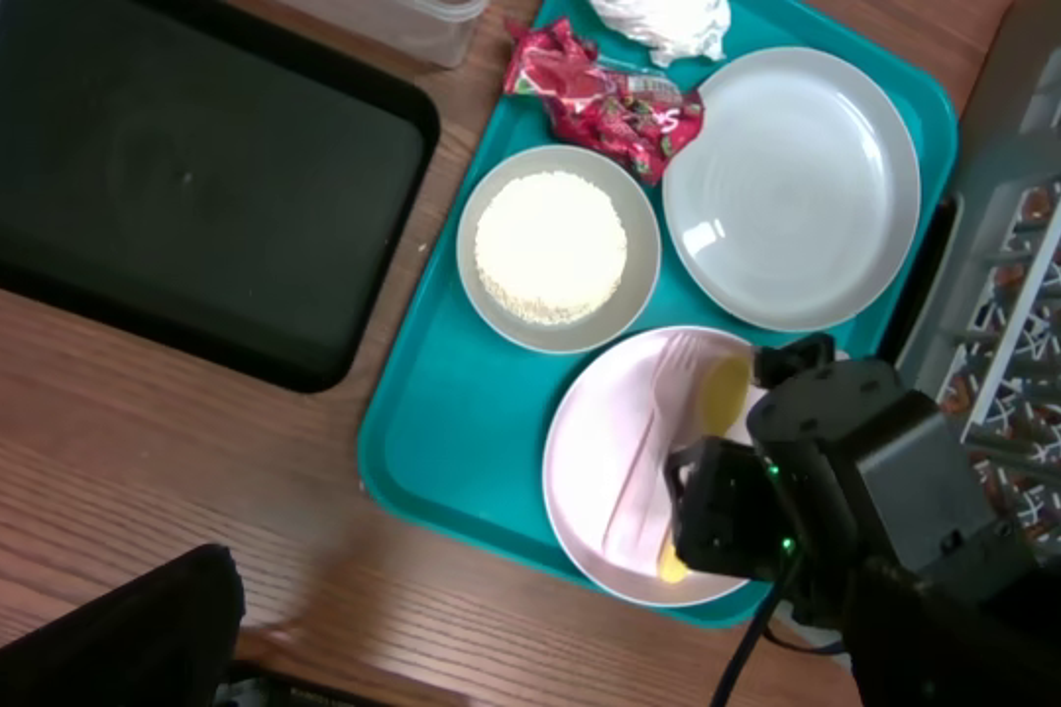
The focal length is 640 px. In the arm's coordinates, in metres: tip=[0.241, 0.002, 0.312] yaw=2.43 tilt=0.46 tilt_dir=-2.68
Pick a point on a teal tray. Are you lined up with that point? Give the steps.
Teal tray: pixel (470, 391)
Going straight down, the gripper lands at: (448, 388)
Gap right in the image ≈ 0.014 m
Gap up in the image ≈ -0.002 m
Image right, in the arm's axes = (cos(yaw), sin(yaw)) = (cos(2.43), sin(2.43)) = (-0.757, 0.653)
Image up, in the arm's axes = (-sin(yaw), cos(yaw)) = (-0.653, -0.757)
Move = gap right · image right + gap up · image up = 0.014 · (-0.757, 0.653) + (-0.002) · (-0.653, -0.757) = (-0.009, 0.011) m
New position = tip + move = (0.241, 0.002) + (-0.009, 0.011) = (0.232, 0.013) m
Length of the move = √((-0.009)² + 0.011²) = 0.014 m
Lined up (within 0.02 m)? 0.014 < 0.02, so yes
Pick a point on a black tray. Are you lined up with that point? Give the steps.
Black tray: pixel (173, 160)
Going straight down, the gripper lands at: (448, 388)
Gap right in the image ≈ -0.162 m
Gap up in the image ≈ 0.136 m
Image right, in the arm's axes = (cos(yaw), sin(yaw)) = (cos(2.43), sin(2.43)) = (-0.757, 0.653)
Image up, in the arm's axes = (-sin(yaw), cos(yaw)) = (-0.653, -0.757)
Move = gap right · image right + gap up · image up = -0.162 · (-0.757, 0.653) + 0.136 · (-0.653, -0.757) = (0.034, -0.209) m
New position = tip + move = (0.241, 0.002) + (0.034, -0.209) = (0.275, -0.207) m
Length of the move = √(0.034² + (-0.209)²) = 0.212 m
Lined up (within 0.02 m)? 0.212 ≥ 0.02, so no
